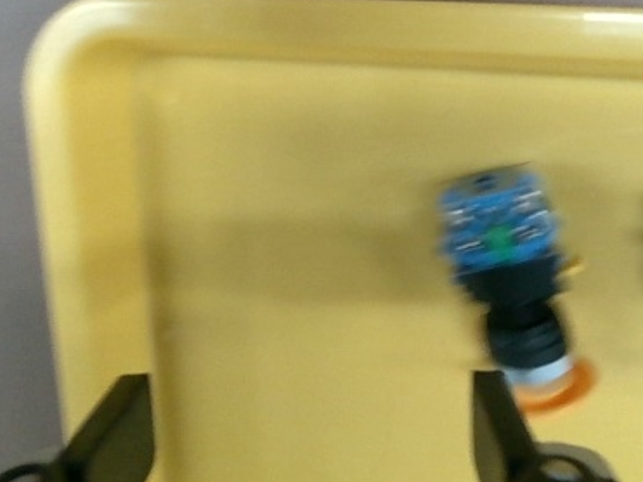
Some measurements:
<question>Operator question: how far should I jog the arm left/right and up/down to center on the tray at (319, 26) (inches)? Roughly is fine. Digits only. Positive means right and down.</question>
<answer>+0, -4</answer>
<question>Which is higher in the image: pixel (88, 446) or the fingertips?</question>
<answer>the fingertips</answer>
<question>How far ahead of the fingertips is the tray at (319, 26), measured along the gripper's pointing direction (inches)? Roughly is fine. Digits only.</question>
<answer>2</answer>
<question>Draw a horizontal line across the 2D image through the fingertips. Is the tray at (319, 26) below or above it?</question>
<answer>above</answer>
